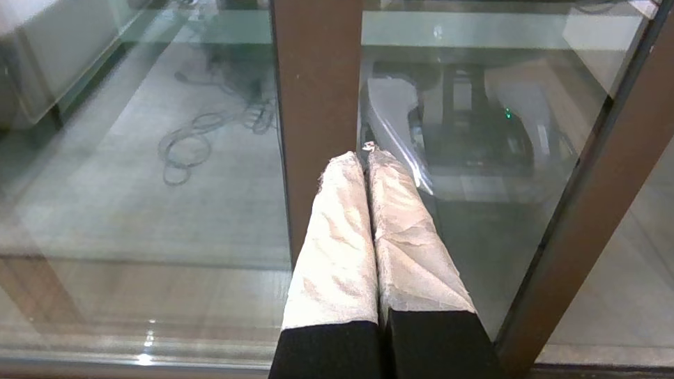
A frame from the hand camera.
Seen from the camera, point (338, 93) lies at a depth of 0.477 meters.
Checking point (520, 31) against point (557, 245), the one with less depth is point (520, 31).
The estimated depth of point (176, 12) from the camera is 0.444 meters.
From the viewpoint of this photo, point (175, 315) is 0.851 meters away.
Looking at point (70, 273) and point (247, 215), what sits nearer the lens is point (247, 215).
The distance separating point (70, 273) and point (176, 12) is roughly 0.536 meters.
